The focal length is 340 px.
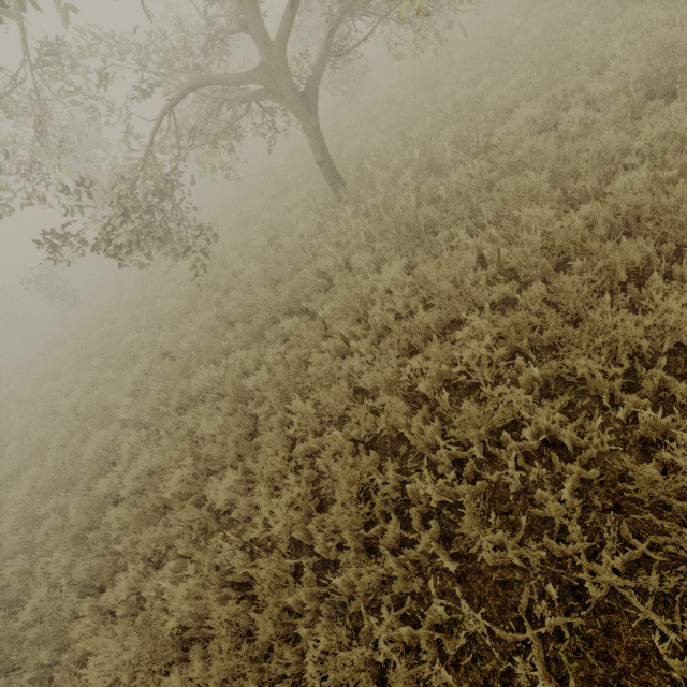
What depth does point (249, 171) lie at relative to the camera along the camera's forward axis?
16.3 metres

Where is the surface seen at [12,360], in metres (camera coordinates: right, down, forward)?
(-20.53, 1.03, 21.30)

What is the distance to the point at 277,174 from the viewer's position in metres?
14.1

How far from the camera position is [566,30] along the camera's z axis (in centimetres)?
802

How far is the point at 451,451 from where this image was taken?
362cm

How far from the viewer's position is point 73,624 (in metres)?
4.74

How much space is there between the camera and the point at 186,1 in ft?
91.4

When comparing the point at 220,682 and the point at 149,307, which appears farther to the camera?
the point at 149,307

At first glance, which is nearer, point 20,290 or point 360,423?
point 360,423

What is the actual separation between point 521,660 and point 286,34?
9.34 metres

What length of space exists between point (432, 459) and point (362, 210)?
19.8ft

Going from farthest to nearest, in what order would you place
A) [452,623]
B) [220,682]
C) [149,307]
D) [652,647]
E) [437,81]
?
[149,307]
[437,81]
[220,682]
[452,623]
[652,647]

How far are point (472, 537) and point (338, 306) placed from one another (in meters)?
3.87

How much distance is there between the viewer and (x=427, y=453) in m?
3.93

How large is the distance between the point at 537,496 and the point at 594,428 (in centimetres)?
83

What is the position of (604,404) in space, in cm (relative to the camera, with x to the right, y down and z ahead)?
(244, 57, 321)

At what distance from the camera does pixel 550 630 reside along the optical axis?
2605mm

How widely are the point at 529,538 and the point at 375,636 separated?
154 centimetres

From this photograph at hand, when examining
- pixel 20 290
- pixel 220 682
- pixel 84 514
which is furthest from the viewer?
pixel 20 290

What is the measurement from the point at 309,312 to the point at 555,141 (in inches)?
209

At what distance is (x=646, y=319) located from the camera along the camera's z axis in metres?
3.09

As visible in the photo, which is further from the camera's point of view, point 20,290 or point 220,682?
point 20,290

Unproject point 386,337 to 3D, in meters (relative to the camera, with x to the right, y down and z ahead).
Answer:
(0.64, -0.09, 5.04)
